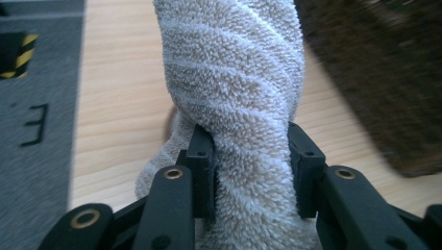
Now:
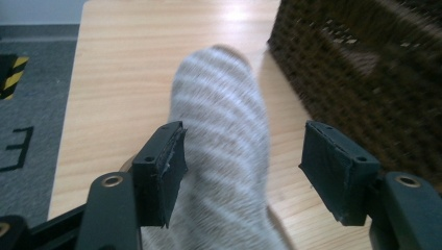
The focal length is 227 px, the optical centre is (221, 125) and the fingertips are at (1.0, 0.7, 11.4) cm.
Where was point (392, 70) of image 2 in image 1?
[428, 17]
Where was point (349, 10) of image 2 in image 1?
out of view
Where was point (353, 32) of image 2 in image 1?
out of view
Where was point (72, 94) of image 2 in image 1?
[84, 66]
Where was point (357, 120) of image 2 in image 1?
[383, 77]
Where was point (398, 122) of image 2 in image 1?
[433, 74]
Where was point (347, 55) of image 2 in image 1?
[376, 6]
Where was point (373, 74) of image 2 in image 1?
[405, 24]
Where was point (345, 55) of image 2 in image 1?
[374, 6]
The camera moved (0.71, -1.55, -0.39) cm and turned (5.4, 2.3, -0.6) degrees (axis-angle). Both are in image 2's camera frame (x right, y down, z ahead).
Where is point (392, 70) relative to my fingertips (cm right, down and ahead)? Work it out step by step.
Same point in image 1: (428, 17)
Lens distortion: small
Corrected for the turn = (428, 17) rotated by (-5.4, -2.3, 0.6) degrees = (406, 47)
Disparity in y = 47 - 70 = -23 px
Pixels from centre = 47 - 125 = -78 px
Depth = (focal length * move down - pixels from centre * move ahead) / disparity = (227 * (-1.55) - (-78) * (-0.39)) / (-23) = (-351.85 - 30.42) / (-23) = -382.27 / (-23) = 16.6 cm
Right of the camera ≈ 12.7 cm
Down from the camera ≈ -4.1 cm
Offset = (right, down, depth) - fingertips = (12.7, -4.1, 16.6) - (1.0, 0.7, 11.4) = (11.7, -4.8, 5.2) cm
Is that point where the fingertips would close? no
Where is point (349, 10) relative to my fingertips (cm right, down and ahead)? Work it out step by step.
Same point in image 1: out of view, so can't triangulate
Depth ≈ 18.8 cm
Right of the camera ≈ 10.8 cm
Down from the camera ≈ -9.6 cm
Offset = (right, down, depth) - fingertips = (10.8, -9.6, 18.8) - (1.0, 0.7, 11.4) = (9.8, -10.3, 7.4) cm
Is that point where the fingertips would close? no
